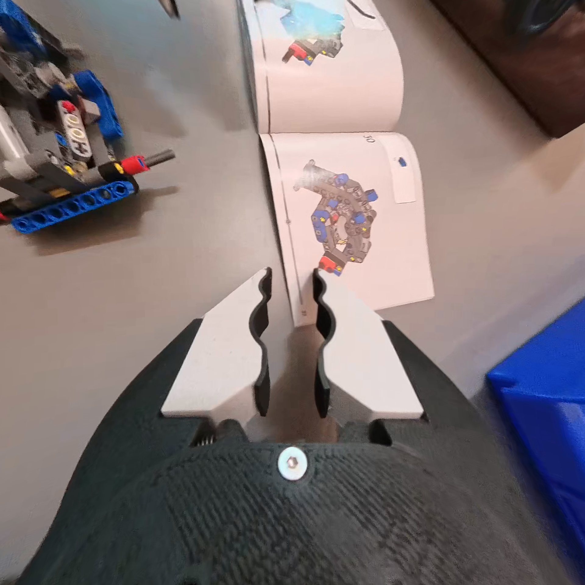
<question>Quick one: depth of the spot at pixel (15, 67)? Roughly is fine. Answer in a sentence.</question>
<answer>I'd estimate 10 centimeters.</answer>
<question>the spot at pixel (476, 5) further from lens than the spot at pixel (137, 286)
Write 1 for yes and 0 for no.</question>
<answer>1</answer>
<question>Let me check the distance from the spot at pixel (476, 5) to the spot at pixel (216, 299). Roughly is fine. Answer in a sentence.</question>
<answer>It's about 31 centimeters.</answer>
<question>How far does the camera sit from the spot at pixel (327, 30)? Roughly is fine. Answer in a sentence.</question>
<answer>I'd say 17 centimeters.</answer>
<question>Which would the camera see as farther away: the spot at pixel (216, 299) or the spot at pixel (441, 296)? Tell me briefly.</question>
<answer>The spot at pixel (441, 296).</answer>
<question>How far is the spot at pixel (229, 229) from me, looking through this camera? Roughly is fine. Answer in a sentence.</question>
<answer>The camera is 16 centimeters from the spot at pixel (229, 229).</answer>
<question>Measure the straight-line distance from the spot at pixel (229, 229) to the spot at pixel (137, 286). Roughly is fine. Tell me briefly.</question>
<answer>Looks like 6 centimeters.</answer>
